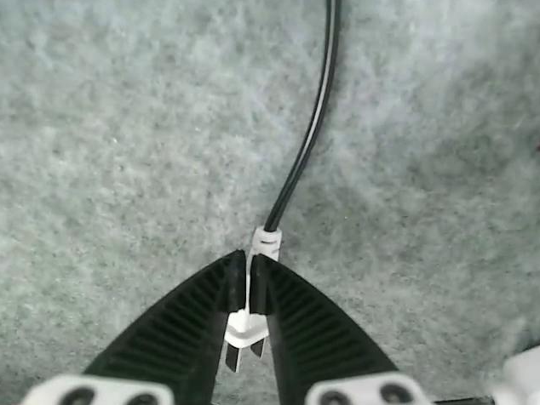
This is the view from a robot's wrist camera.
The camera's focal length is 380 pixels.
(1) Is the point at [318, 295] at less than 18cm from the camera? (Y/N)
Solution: Y
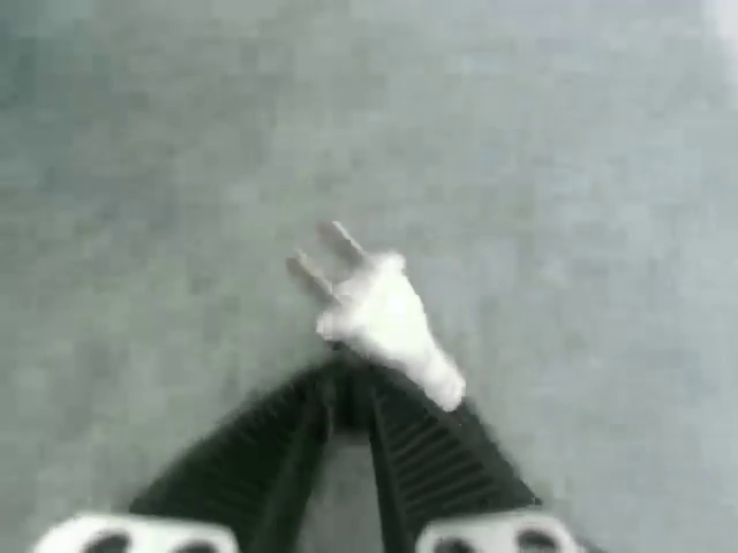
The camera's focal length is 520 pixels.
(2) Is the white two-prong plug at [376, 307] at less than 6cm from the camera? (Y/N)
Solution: N
